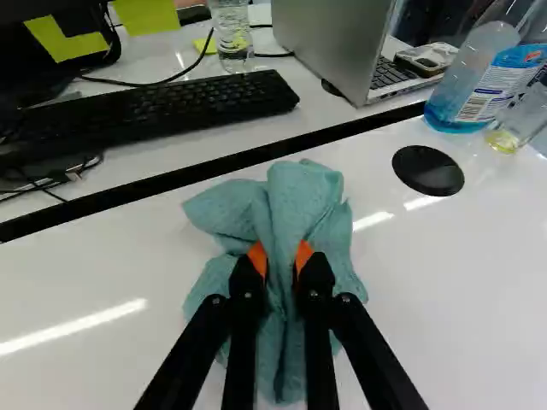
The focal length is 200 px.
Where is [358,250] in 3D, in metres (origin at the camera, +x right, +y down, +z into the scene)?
(0.082, 0.040, 0.215)

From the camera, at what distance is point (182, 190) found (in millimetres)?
258

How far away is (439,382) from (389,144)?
27.6 cm

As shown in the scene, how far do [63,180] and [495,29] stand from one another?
54.2 cm

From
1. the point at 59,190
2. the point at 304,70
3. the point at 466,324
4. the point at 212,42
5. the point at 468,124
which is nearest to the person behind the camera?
the point at 466,324

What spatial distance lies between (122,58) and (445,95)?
62.2 cm

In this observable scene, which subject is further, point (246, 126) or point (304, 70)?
point (304, 70)

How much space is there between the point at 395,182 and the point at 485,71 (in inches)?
6.51

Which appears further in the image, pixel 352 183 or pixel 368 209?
pixel 352 183

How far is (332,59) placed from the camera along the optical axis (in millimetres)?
327

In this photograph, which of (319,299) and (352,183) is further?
(352,183)

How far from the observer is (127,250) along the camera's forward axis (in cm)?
21.6

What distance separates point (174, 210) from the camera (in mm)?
242

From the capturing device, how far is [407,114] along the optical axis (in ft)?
1.14

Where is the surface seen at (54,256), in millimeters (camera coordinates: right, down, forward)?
(-242, 47, 210)

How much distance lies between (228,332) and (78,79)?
22.44 inches

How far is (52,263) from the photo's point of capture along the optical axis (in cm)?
20.7

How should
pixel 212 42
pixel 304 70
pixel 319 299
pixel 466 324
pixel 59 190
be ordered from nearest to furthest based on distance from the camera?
1. pixel 319 299
2. pixel 466 324
3. pixel 59 190
4. pixel 304 70
5. pixel 212 42

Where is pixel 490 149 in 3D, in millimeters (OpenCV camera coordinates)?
(311, -93, 295)

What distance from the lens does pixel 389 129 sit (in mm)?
316

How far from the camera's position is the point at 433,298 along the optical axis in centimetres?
19.0

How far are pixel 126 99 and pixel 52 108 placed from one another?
0.11 metres

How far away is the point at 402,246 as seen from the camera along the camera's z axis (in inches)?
8.54
